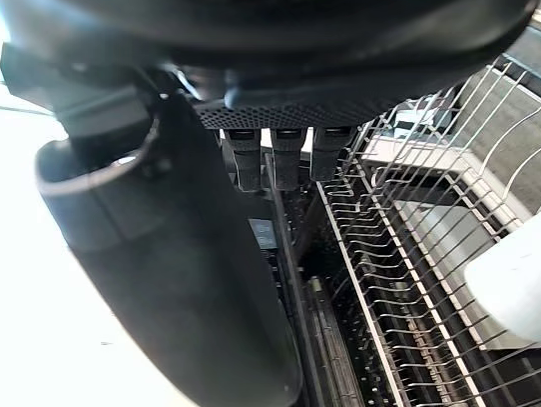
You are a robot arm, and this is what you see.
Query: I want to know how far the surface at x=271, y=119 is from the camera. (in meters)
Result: The surface at x=271, y=119 sits about 0.089 m away.
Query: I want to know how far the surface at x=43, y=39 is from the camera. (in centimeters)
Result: Roughly 4.3 cm from the viewpoint.
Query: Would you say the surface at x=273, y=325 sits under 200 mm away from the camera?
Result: Yep
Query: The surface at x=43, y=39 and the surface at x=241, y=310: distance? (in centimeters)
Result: Estimated: 5.8 cm.
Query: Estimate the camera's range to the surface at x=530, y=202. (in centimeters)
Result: Its depth is about 70.8 cm.
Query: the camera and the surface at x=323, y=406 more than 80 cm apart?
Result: Nope
